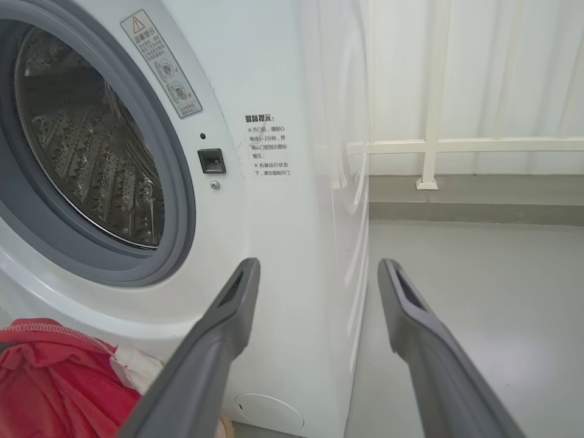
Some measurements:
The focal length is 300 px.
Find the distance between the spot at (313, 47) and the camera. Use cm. 19.4
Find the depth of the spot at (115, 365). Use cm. 29.8
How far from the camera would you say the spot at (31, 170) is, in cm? 42.8
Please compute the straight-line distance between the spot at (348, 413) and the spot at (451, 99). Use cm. 94.7
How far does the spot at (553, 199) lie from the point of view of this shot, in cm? 88.6
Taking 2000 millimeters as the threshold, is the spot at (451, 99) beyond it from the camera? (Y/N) N
